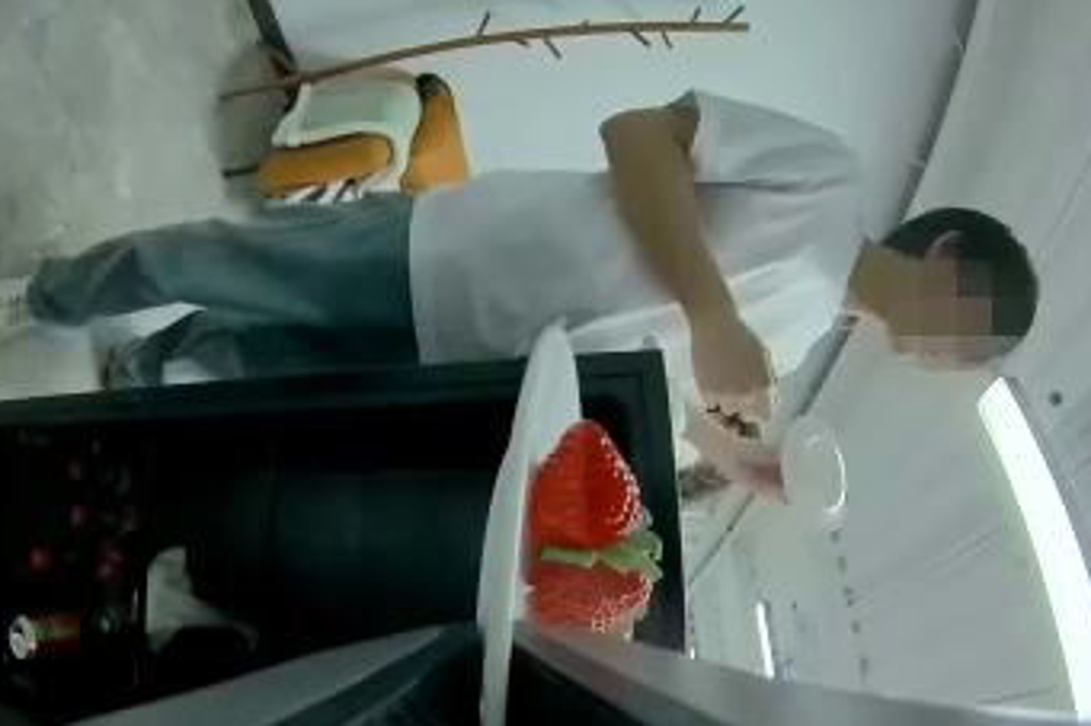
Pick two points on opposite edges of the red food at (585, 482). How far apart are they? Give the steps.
Actual span ≈ 3.4 cm
Endpoints: (585, 423), (585, 548)
Span in the image = 548 − 423 = 125 px
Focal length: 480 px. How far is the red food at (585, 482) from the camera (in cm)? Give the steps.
Depth = focal length × actual span ÷ span in the image = 480 × 3.4 ÷ 125 = 13.1 cm
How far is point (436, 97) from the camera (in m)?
1.489
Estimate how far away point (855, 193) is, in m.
0.477
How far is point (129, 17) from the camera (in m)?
0.861
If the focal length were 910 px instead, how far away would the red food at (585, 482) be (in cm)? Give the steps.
Depth = focal length × actual span ÷ span in the image = 910 × 3.4 ÷ 125 = 24.8 cm
